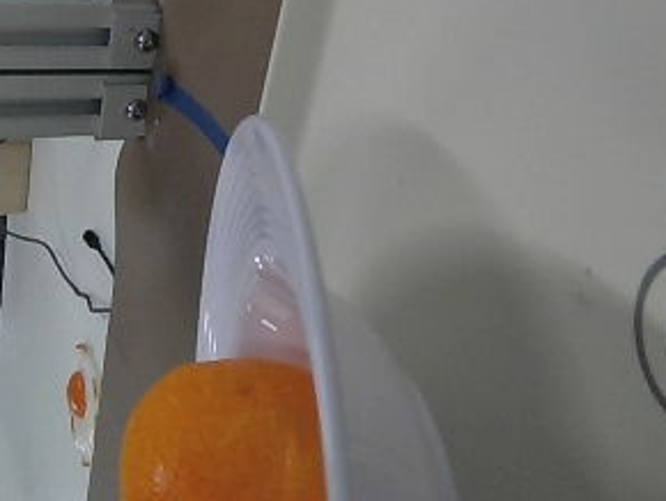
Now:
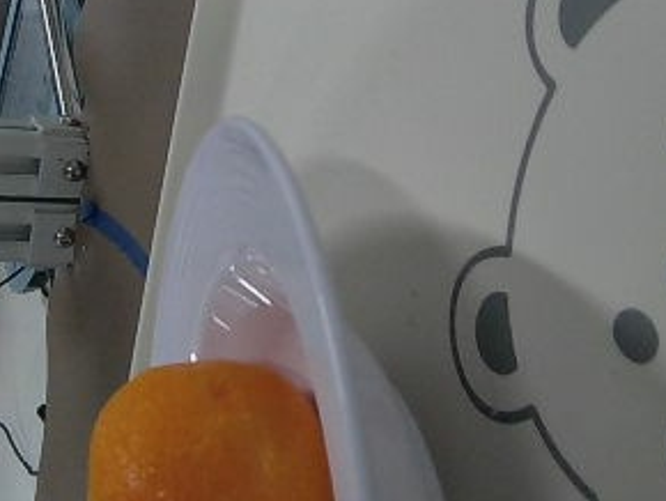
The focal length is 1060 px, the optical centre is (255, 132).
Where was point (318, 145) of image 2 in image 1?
[459, 76]
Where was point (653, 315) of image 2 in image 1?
out of view
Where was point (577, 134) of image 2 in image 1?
out of view
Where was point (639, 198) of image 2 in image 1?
out of view
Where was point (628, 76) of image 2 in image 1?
out of view
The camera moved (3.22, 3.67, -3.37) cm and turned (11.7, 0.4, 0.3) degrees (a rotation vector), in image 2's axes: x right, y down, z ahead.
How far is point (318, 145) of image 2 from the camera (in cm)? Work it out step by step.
Same point in image 1: (459, 76)
Lens distortion: small
Corrected for the turn = (459, 76) rotated by (-11.7, -0.4, -0.3) degrees = (454, 293)
Parallax in y = 293 - 145 = 148 px
Pixels from centre = 293 - 132 = 161 px
Depth = (focal length * move down - pixels from centre * move ahead) / parallax = (1060 * 3.67 - 161 * (-3.37)) / 148 = (3890.2 - (-542.57)) / 148 = 4432.77 / 148 = 30.0 cm
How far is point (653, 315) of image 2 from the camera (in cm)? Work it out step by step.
Same point in image 1: out of view, so can't triangulate
Estimated depth: about 18.4 cm
